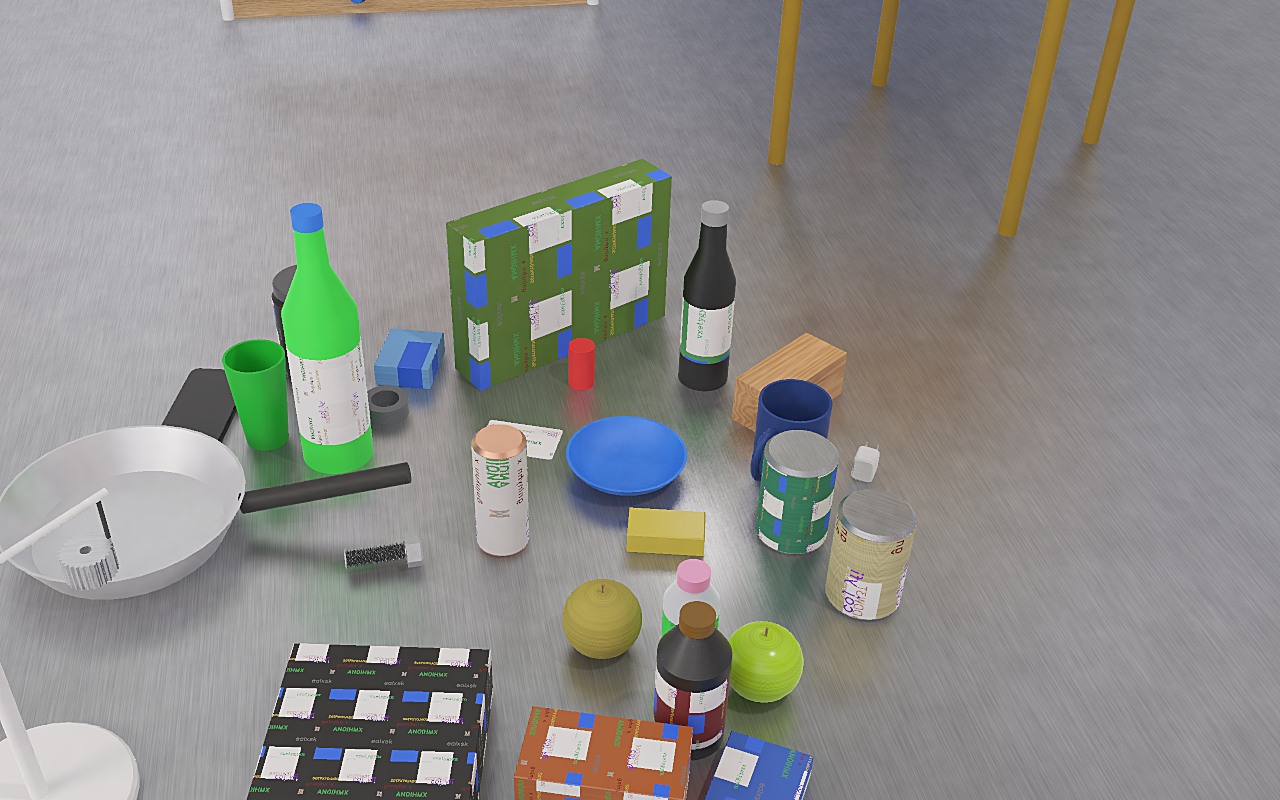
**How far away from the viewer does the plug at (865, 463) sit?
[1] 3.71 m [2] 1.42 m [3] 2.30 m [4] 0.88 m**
2

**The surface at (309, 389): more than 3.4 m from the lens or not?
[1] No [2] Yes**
1

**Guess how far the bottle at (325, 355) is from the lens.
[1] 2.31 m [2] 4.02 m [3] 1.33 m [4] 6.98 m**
3

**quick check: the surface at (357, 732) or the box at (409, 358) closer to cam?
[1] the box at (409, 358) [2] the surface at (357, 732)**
2

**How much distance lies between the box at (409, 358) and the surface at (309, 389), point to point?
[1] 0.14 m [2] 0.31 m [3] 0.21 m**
3

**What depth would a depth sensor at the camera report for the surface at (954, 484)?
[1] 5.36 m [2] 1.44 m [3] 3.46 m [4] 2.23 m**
2

